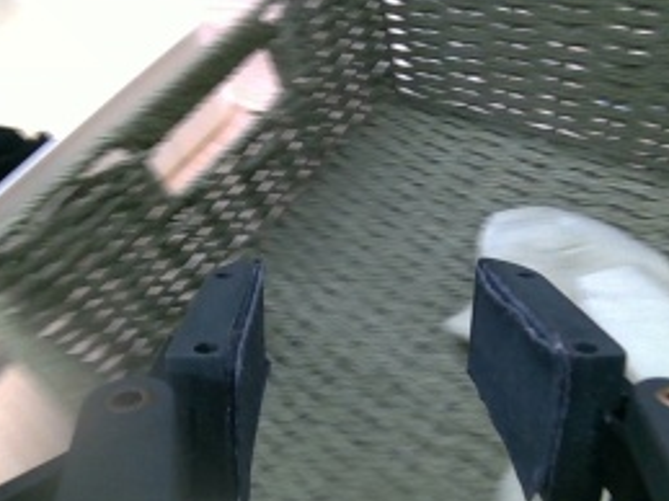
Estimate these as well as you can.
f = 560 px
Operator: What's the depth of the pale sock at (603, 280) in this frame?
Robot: Looks like 23.7 centimeters.
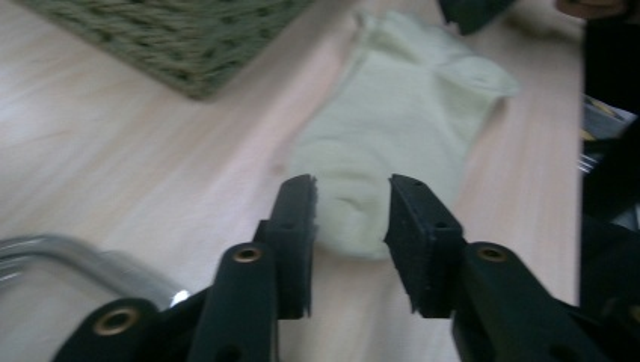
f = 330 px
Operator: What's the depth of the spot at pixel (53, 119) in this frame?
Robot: Looks like 14.3 centimeters.
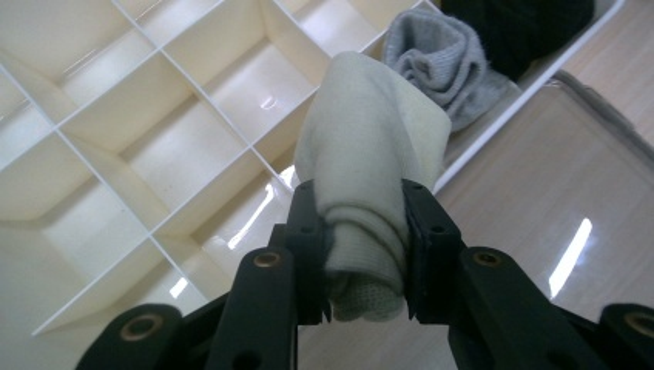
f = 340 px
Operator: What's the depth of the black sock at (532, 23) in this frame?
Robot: Looks like 13.9 centimeters.
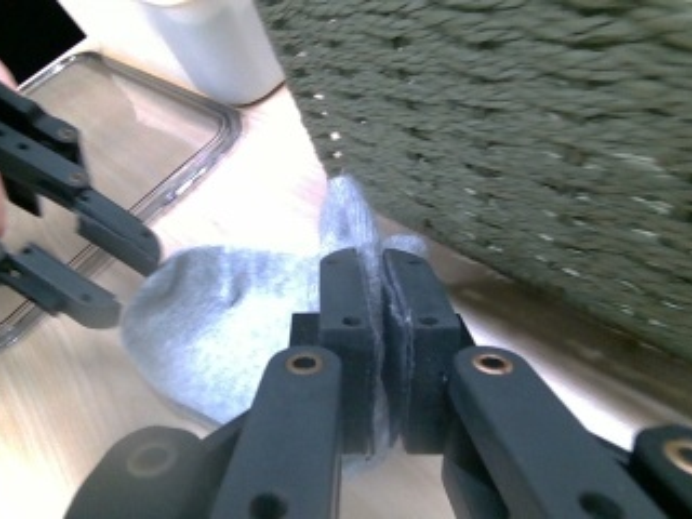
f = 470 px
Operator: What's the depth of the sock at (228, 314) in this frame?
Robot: Looks like 18.6 centimeters.
